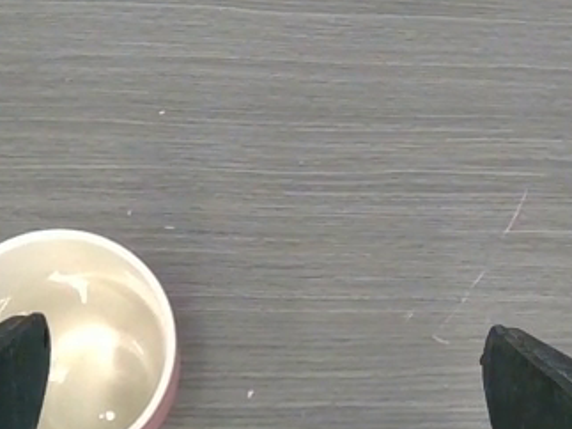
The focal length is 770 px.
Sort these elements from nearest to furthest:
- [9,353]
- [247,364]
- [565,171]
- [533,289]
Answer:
[9,353], [247,364], [533,289], [565,171]

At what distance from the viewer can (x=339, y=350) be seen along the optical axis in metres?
0.365

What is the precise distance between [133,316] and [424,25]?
0.765ft

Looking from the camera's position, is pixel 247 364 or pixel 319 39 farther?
pixel 319 39

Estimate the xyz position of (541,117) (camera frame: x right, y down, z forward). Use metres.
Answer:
(0.138, -0.052, 0.420)

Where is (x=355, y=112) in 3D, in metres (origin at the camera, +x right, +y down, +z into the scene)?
(0.036, -0.054, 0.412)

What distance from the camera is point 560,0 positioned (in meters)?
0.449

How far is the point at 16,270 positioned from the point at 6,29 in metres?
0.190

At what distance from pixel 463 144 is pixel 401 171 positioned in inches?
1.49

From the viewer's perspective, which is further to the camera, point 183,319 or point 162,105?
point 162,105

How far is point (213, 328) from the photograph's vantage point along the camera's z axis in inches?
14.33

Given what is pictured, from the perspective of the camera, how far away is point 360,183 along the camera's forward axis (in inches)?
15.65

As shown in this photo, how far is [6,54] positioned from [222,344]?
0.194 m

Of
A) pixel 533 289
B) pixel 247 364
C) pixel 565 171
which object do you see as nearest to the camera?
pixel 247 364

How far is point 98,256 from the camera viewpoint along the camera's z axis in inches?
10.92

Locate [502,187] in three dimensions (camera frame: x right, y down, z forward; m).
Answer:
(0.113, -0.014, 0.403)

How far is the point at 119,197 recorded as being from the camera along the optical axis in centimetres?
38.4

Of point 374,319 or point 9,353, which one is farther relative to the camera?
point 374,319

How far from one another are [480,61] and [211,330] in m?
0.211

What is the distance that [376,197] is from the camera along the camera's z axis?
0.395 m

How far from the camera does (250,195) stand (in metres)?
0.390

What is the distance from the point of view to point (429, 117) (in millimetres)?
414

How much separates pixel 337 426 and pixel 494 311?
0.321ft
